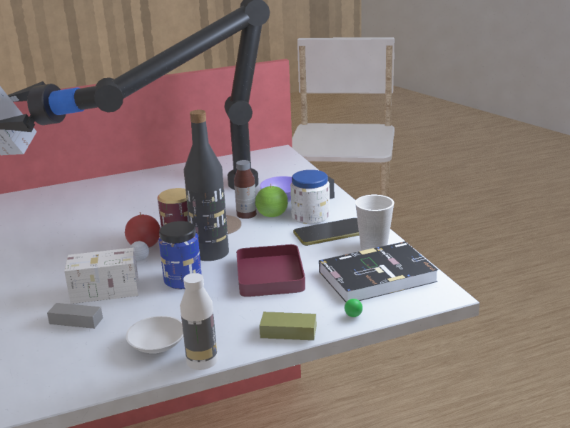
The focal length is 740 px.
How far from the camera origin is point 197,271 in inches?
55.37

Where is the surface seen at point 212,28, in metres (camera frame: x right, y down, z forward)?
(-0.158, -0.406, 1.623)

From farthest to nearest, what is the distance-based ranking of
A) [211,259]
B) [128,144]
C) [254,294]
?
[128,144], [211,259], [254,294]

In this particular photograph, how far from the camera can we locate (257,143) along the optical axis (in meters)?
2.074

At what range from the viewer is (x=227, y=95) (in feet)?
6.518

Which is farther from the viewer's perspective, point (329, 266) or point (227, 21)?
point (227, 21)

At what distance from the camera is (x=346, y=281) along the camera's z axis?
1357 millimetres

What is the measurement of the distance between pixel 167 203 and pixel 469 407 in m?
1.284

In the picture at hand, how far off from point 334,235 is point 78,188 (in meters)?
0.709

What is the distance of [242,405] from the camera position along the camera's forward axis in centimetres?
234.6

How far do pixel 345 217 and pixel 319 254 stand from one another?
0.179m

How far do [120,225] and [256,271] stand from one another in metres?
0.396

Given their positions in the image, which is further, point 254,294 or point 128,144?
point 128,144

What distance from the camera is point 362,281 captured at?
4.445ft

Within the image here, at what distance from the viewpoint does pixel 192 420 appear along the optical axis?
2.292 m

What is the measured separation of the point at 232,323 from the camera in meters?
1.294

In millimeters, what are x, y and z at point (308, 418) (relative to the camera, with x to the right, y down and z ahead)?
(72, 626, 2279)

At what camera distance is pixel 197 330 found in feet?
3.758

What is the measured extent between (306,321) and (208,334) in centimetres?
17.9

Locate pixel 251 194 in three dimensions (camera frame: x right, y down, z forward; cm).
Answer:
(-7.5, -4.3, 165.7)

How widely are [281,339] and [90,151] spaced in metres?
0.907

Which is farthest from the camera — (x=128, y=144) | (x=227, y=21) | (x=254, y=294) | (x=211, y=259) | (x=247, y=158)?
(x=128, y=144)
